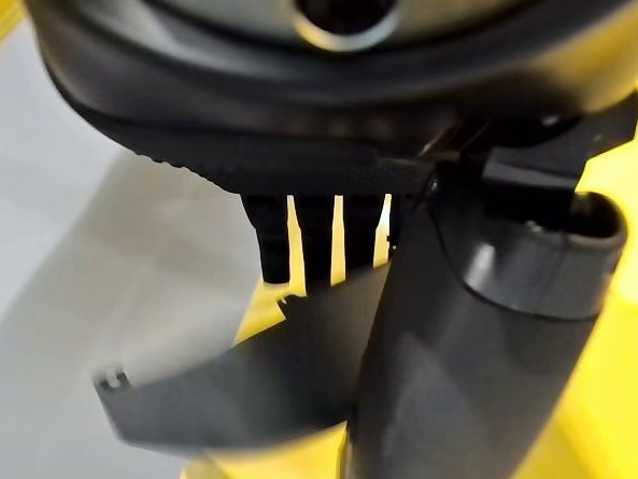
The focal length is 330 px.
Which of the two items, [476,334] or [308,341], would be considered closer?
[476,334]

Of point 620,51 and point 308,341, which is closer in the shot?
point 620,51

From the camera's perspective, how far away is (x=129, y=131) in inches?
2.88

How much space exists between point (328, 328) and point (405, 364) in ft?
0.121

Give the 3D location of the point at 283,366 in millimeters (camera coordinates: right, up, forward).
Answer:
(-11, -41, 105)

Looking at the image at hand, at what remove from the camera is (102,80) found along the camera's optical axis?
63 millimetres

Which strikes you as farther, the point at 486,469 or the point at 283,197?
the point at 283,197

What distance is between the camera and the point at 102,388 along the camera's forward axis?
12.0 centimetres

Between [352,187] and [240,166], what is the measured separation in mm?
27

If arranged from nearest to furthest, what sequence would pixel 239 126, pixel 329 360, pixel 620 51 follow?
1. pixel 620 51
2. pixel 239 126
3. pixel 329 360

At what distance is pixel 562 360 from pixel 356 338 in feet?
0.176

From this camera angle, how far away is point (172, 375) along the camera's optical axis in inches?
4.61

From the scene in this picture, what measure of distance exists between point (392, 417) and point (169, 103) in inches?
3.24

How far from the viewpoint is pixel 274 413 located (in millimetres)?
104

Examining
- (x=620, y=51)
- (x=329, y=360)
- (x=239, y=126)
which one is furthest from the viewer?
(x=329, y=360)

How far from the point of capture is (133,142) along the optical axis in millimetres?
75

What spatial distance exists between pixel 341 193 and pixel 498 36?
48mm

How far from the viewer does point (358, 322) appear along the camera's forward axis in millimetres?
101

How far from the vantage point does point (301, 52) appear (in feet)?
0.187

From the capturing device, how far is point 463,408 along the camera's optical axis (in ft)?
0.218

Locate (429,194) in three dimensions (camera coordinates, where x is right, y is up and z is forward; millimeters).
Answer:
(22, 9, 65)

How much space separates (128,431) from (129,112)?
108mm

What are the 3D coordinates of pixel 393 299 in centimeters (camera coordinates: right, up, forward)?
(1.7, -1.4, 7.2)
